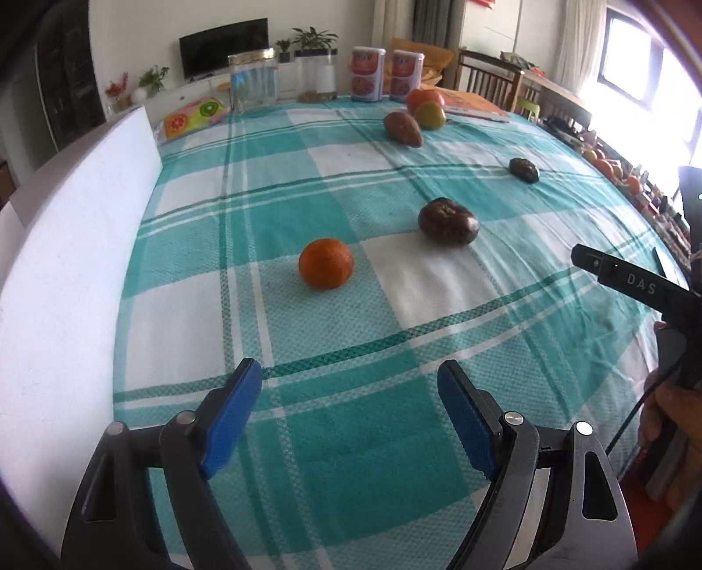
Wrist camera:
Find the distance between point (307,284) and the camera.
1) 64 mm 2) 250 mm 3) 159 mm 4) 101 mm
3)
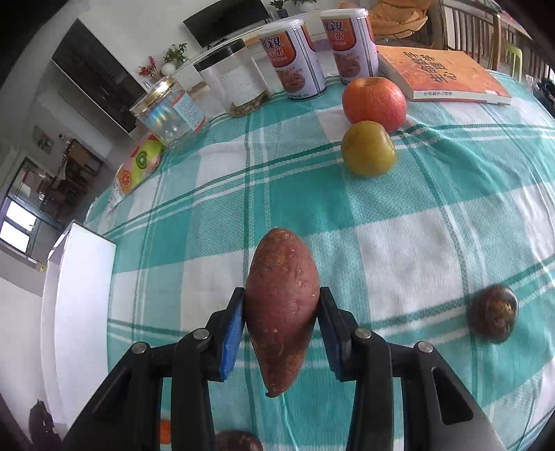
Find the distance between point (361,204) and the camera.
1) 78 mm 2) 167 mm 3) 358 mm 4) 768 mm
2)
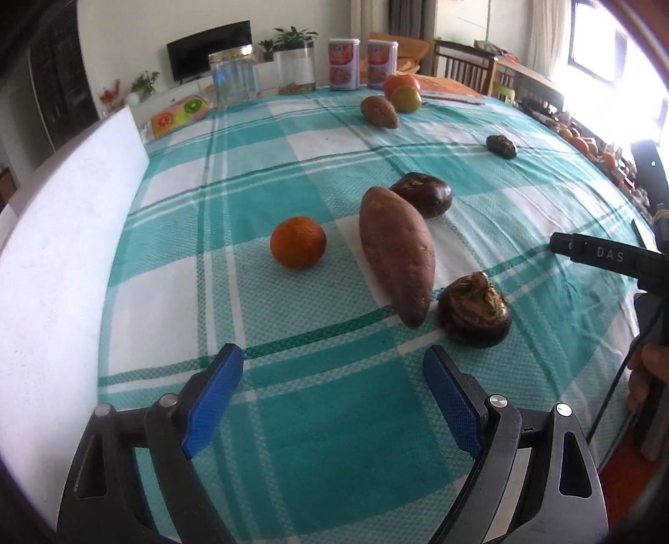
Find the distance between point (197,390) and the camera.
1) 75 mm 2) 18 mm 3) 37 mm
1)
